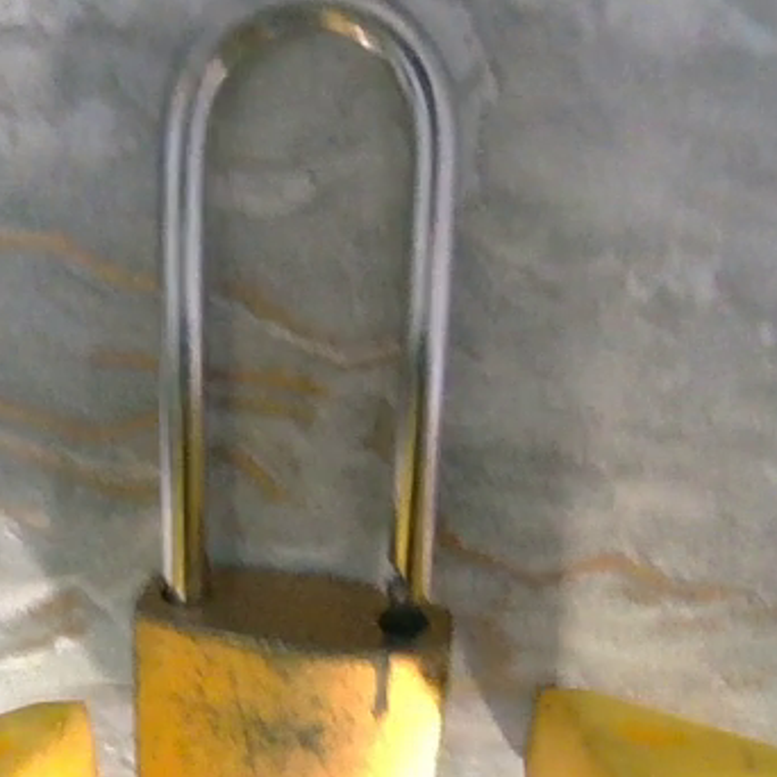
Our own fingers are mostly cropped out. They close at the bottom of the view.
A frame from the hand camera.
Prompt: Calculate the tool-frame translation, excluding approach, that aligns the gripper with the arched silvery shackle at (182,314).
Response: left 1.2 cm, then up 4.5 cm

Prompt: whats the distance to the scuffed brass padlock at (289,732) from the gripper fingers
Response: 1.3 cm

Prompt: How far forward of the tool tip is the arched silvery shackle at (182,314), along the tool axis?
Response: 0.8 cm

